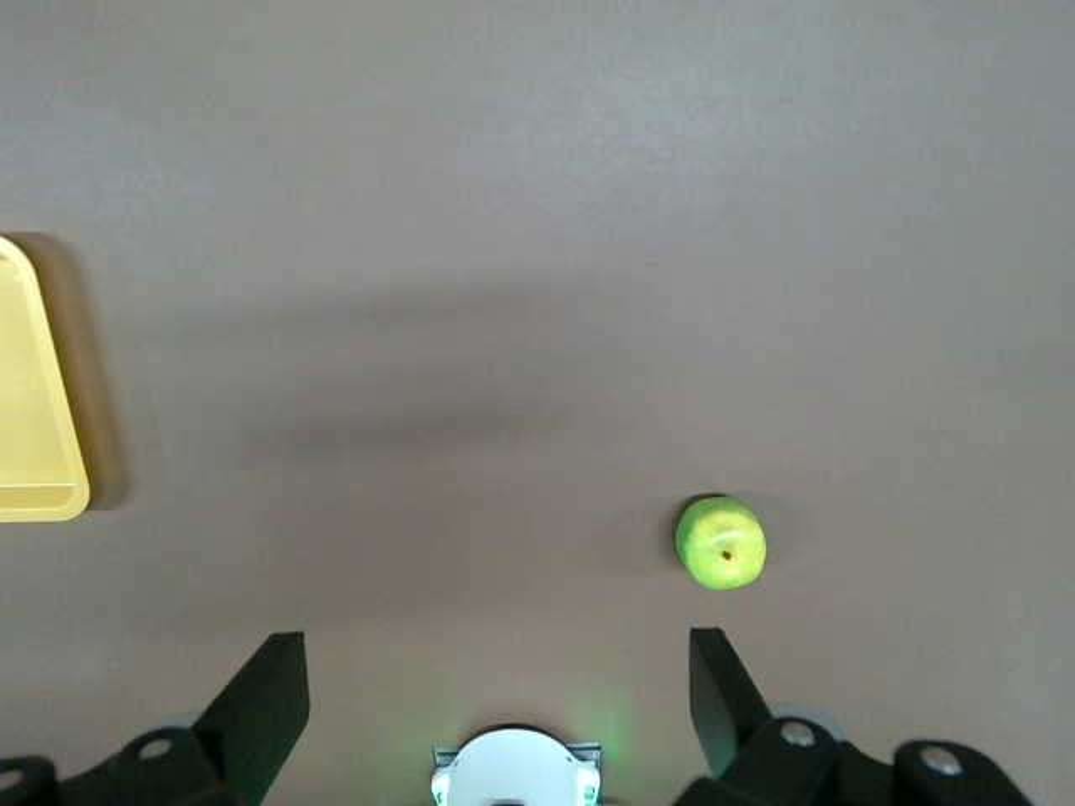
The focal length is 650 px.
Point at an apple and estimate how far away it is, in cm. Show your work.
Pixel: (718, 533)
Edges: (720, 496), (720, 588)
Span in the image = 588 - 496 = 92 px
Real span ≈ 8.2 cm
Distance from the camera = focal length * real span / span in the image = 650 * 8.2 / 92 = 57.9 cm
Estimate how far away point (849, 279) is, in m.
0.555
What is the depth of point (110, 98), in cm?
52.0
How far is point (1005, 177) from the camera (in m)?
0.526
